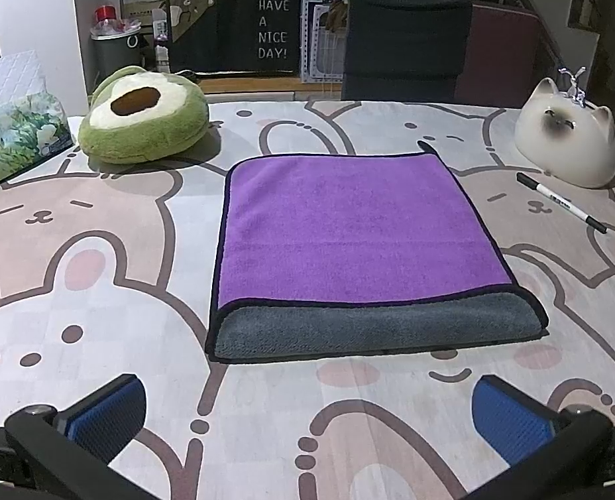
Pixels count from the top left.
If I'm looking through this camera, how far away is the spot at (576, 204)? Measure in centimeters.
approx. 59.7 centimeters
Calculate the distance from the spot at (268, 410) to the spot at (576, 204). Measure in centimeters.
approx. 49.7 centimeters
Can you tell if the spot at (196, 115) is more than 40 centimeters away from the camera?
yes
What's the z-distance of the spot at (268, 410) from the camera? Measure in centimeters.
approx. 34.9 centimeters
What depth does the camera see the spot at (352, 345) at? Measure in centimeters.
approx. 39.0 centimeters
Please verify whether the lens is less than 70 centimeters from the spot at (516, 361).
yes
